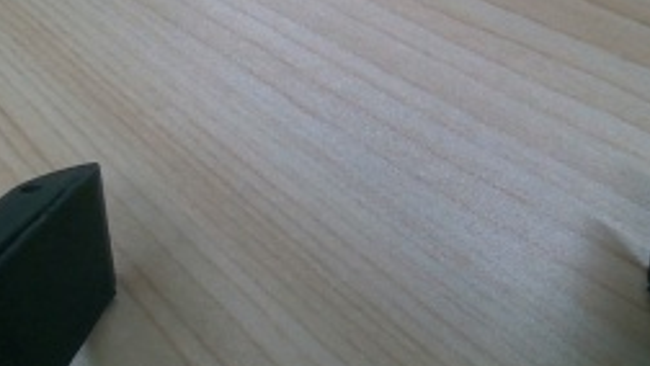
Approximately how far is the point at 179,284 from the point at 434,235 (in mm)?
46

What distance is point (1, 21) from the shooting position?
121mm

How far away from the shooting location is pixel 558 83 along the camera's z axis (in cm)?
11.4

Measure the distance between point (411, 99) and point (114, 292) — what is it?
0.07 metres

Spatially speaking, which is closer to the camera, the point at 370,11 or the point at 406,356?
the point at 406,356

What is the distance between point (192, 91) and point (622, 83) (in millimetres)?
89

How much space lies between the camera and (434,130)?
110mm

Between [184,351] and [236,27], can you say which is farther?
[236,27]

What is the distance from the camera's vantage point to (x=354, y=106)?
112mm

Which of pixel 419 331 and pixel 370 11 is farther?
pixel 370 11

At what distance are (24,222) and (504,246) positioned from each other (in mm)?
76

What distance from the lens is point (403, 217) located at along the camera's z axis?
104mm

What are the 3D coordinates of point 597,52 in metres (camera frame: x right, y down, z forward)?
(0.058, -0.028, 0.117)

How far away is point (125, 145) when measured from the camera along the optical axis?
11.0 centimetres

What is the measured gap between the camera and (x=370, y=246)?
10.2 cm

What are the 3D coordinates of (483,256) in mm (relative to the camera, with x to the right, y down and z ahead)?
(28, 13, 101)

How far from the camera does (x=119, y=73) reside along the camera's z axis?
0.12m

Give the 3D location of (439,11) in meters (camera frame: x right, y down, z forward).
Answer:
(0.025, -0.038, 0.121)

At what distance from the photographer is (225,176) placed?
10.7 centimetres

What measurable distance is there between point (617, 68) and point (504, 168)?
3.6 centimetres

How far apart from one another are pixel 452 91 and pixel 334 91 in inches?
0.96
